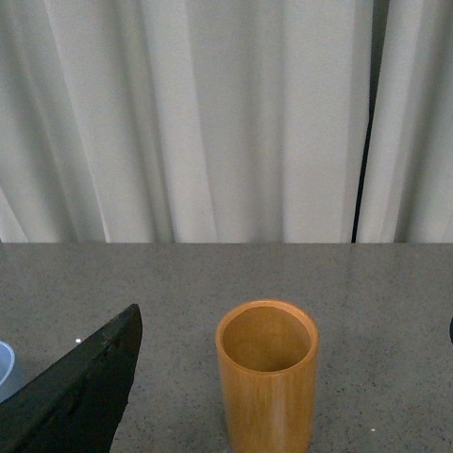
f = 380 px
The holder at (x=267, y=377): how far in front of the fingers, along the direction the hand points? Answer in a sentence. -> The forward offset of the holder from the gripper's fingertips along the approach axis is 11.4 cm.
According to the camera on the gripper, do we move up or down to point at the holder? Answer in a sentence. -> In the wrist camera image, pointing straight at the holder requires the gripper to move down.
